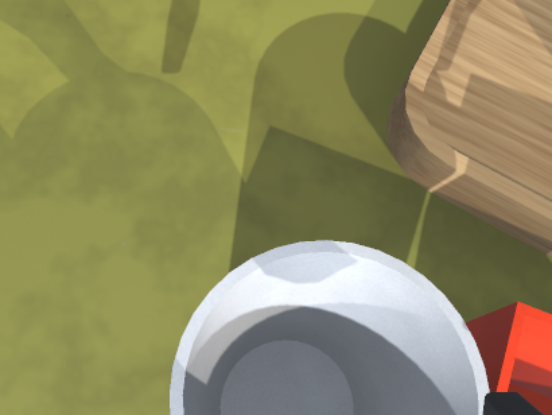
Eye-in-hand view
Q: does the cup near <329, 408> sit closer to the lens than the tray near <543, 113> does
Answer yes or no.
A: Yes.
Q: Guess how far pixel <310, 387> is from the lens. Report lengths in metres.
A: 0.205 m.
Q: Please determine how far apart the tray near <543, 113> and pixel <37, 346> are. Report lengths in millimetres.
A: 222 mm.
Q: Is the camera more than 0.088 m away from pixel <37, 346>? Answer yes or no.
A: Yes.
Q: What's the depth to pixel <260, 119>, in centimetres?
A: 24.5 cm.
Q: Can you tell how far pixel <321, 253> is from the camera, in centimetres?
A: 14.8 cm.
